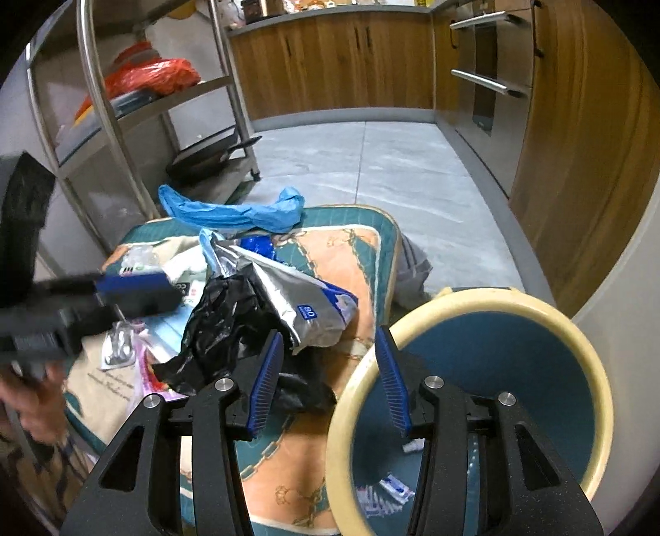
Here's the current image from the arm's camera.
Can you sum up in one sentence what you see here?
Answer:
A black gripper is held over a patterned cushioned surface piled with plastic bags and wrappers, next to a round bin in a kitchen with wooden cabinets.
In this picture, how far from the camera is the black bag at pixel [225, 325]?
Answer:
5.5 inches, roughly.
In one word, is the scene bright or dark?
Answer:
Bright
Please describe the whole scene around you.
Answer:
Your gripper's two black fingers with blue pads reach toward a cushioned surface covered in crumpled bags and wrappers, with a cream-rimmed round bin to the right. A hand and another black device are visible at the left edge. Behind them are a metal shelf rack, a grey tiled floor and wood-grain kitchen cabinets with an oven.
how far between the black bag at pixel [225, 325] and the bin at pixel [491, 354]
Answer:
Roughly 9.8 inches in a straight line.
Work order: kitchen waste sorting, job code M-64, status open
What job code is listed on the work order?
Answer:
The job code is M-64.
